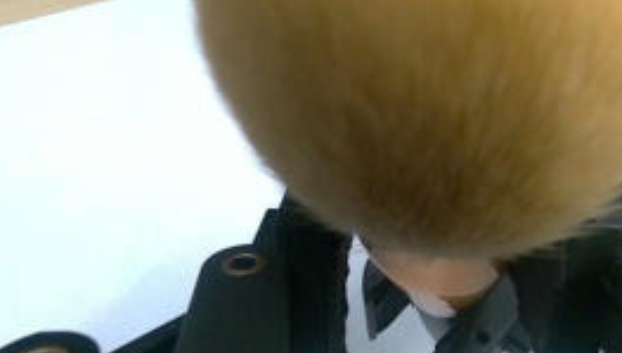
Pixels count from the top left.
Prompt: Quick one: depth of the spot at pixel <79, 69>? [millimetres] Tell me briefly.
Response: Looks like 405 millimetres.

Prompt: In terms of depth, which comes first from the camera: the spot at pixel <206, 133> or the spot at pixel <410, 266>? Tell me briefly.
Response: The spot at pixel <410, 266>, by the look of it.

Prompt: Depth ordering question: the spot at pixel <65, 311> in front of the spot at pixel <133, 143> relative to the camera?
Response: yes

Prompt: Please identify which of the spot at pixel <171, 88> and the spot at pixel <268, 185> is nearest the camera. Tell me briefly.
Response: The nearer one is the spot at pixel <268, 185>.

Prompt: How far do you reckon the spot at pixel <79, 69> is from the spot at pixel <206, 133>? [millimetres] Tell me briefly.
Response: That's roughly 116 millimetres.

